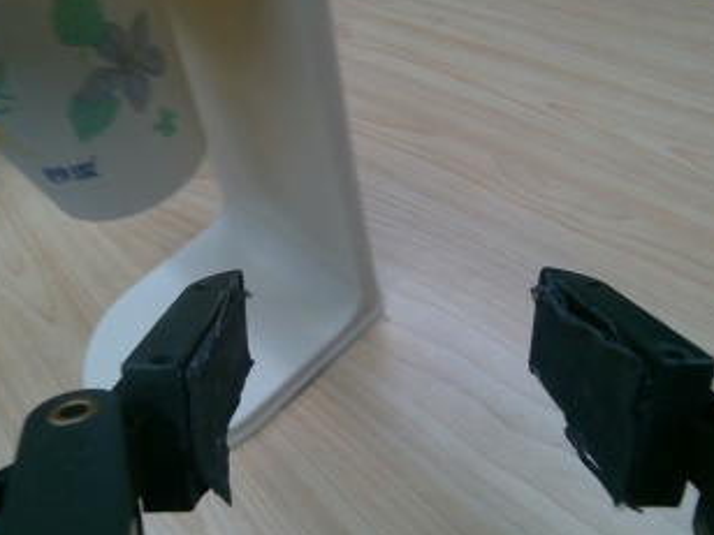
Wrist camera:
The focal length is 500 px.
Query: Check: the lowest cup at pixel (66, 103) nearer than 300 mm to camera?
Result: Yes
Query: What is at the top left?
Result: It is a pale cup with a printed flower and green leaves.
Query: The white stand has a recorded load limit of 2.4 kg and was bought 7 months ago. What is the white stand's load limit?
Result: 2.4 kg
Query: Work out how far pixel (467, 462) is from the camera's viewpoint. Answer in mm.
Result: 186 mm
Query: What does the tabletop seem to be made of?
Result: Light wood or wood-look laminate
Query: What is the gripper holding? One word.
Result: Nothing
